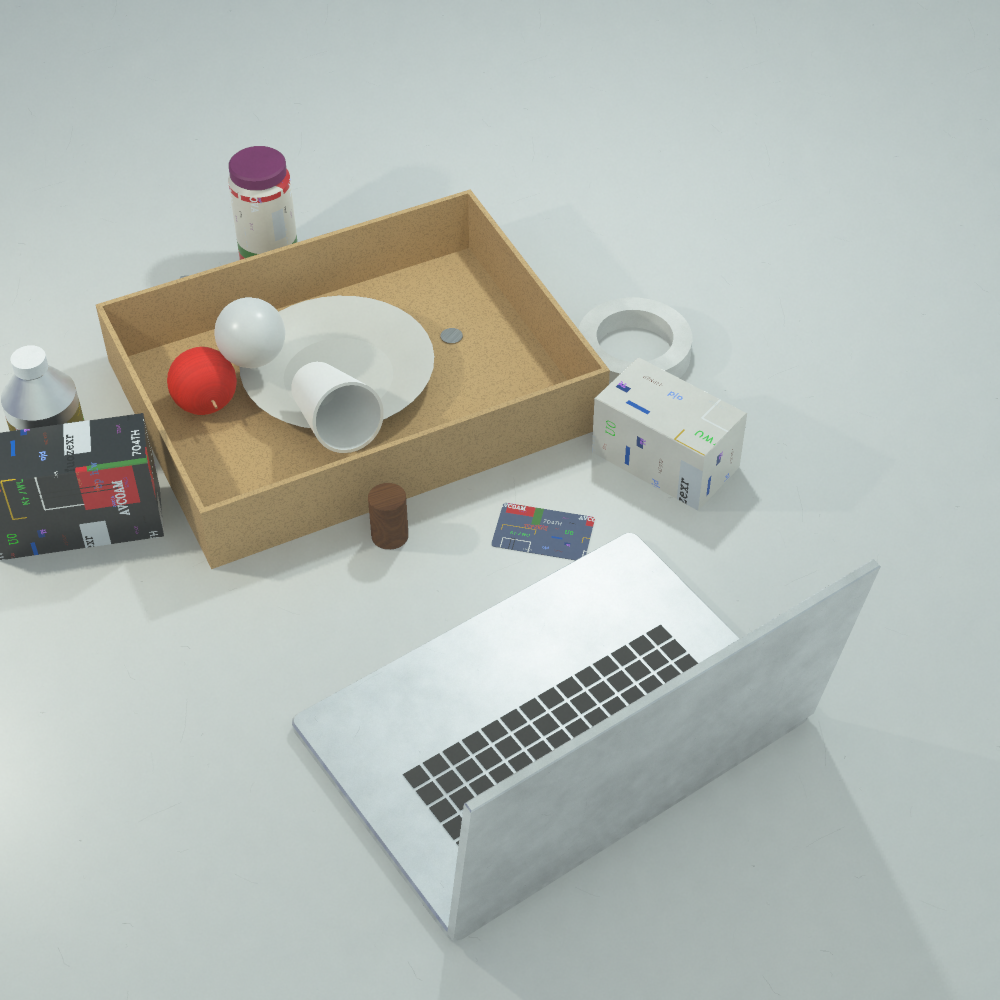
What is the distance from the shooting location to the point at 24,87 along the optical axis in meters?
2.04

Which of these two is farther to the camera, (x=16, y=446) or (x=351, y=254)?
(x=351, y=254)

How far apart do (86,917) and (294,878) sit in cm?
15.9

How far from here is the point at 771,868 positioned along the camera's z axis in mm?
1348

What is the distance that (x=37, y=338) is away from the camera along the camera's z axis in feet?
5.76

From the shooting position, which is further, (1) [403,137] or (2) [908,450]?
(1) [403,137]

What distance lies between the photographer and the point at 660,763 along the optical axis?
4.214 ft

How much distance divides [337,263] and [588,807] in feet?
2.39

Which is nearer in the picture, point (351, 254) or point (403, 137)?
point (351, 254)

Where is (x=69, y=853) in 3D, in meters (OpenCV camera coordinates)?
(-0.336, 0.276, 1.359)

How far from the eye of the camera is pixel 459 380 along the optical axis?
1.71 meters

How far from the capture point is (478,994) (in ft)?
4.20

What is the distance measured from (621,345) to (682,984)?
0.69 metres

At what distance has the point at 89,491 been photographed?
1517 mm

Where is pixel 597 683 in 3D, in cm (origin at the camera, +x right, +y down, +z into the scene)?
(8.1, 15.3, 145.2)

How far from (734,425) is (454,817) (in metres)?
0.45

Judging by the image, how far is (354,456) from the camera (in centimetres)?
154.0
